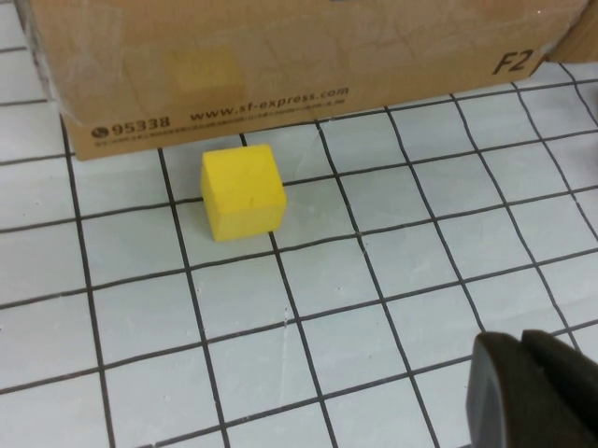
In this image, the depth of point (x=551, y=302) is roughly 334 millimeters.
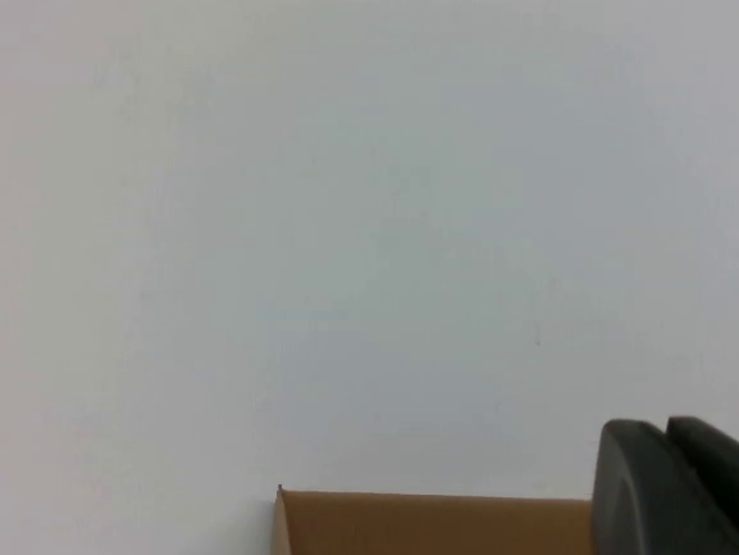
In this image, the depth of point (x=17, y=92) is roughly 569 millimeters.
